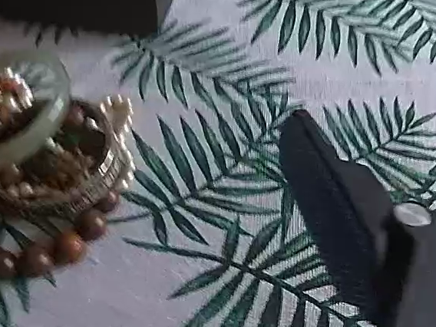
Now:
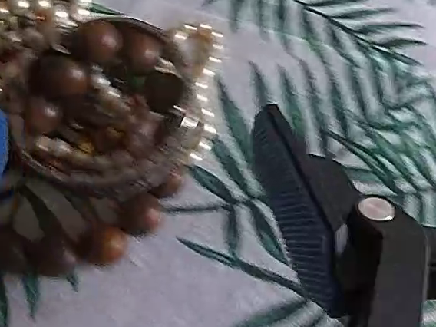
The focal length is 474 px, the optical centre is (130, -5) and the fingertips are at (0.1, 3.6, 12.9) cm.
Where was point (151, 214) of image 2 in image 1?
[98, 222]
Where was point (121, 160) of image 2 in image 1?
[70, 191]
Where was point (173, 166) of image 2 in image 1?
[107, 188]
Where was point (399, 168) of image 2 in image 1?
[281, 168]
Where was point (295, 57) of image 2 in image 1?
[191, 108]
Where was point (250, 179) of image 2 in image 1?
[168, 193]
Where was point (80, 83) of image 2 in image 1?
[33, 147]
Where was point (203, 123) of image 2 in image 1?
[126, 160]
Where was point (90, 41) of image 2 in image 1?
[36, 118]
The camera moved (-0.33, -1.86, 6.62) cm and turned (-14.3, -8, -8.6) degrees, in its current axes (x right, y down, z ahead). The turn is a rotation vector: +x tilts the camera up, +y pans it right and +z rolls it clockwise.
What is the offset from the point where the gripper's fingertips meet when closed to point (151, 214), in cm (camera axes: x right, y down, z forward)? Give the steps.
Same point in image 1: (98, 222)
Lens distortion: large, but it has little effect on this depth
Corrected for the turn = (98, 222) rotated by (14.3, 8, 8.6) degrees = (142, 88)
Disparity in y = 88 − 214 = -126 px
Pixels from centre = 88 − (-5) = 93 px
Depth = (focal length × move down − pixels from centre × move ahead) / disparity = (474 × (-1.86) − 93 × 6.62) / (-126) = (-881.64 − 615.66) / (-126) = -1497.3 / (-126) = 11.9 cm
Right of the camera ≈ 0.6 cm
Down from the camera ≈ 6.0 cm
From the fingertips = (right, down, depth) − fingertips = (0.6, 6.0, 11.9) − (0.1, 3.6, 12.9) = (0.5, 2.4, -1.0) cm
Would the fingertips close on that exact spot? no
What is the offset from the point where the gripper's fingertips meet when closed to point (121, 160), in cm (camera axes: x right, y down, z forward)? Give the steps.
Same point in image 1: (70, 191)
Lens distortion: too large to triangulate
Depth by eye ≈ 13.7 cm
Right of the camera ≈ -0.3 cm
Down from the camera ≈ 5.0 cm
From the fingertips = (right, down, depth) − fingertips = (-0.3, 5.0, 13.7) − (0.1, 3.6, 12.9) = (-0.4, 1.4, 0.8) cm
Would the fingertips close on that exact spot? maybe
